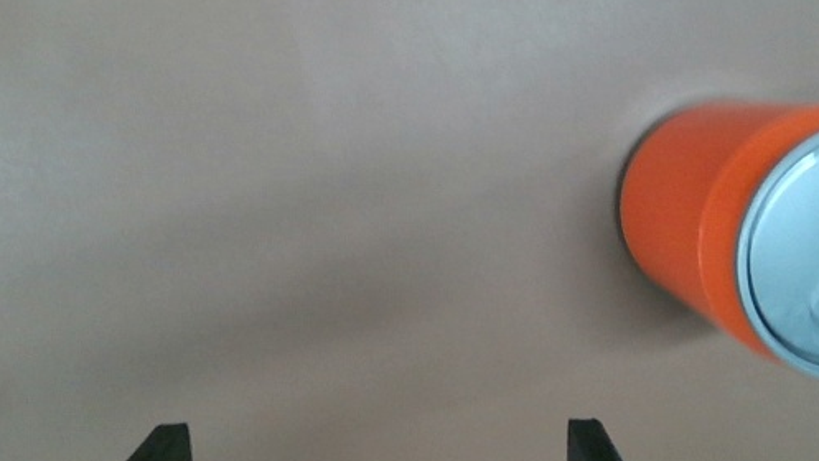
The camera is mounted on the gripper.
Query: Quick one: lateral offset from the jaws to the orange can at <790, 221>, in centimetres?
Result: Right: 23 cm
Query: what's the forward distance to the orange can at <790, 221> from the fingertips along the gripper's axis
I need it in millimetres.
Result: 219 mm
